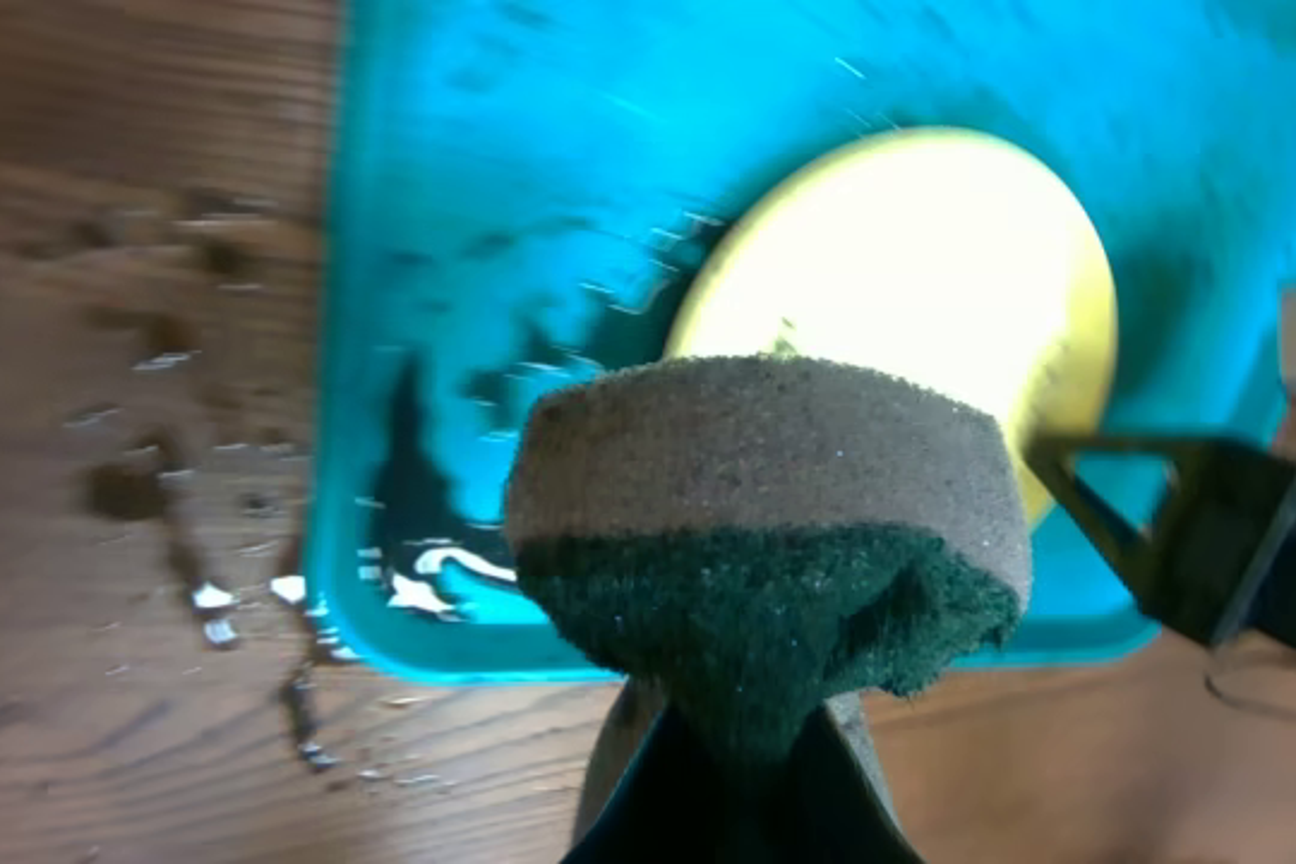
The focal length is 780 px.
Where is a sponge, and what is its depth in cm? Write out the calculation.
Pixel: (769, 529)
Opposite edges: (724, 359), (811, 708)
Size in pixels = √((811 - 724)² + (708 - 359)²) = 360 px
Physical size ≈ 3.6 cm
Depth = focal length · physical size / size in pixels = 780 · 3.6 / 360 = 7.8 cm
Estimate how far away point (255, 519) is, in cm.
23.8
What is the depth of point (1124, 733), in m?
0.475
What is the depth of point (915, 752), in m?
0.406
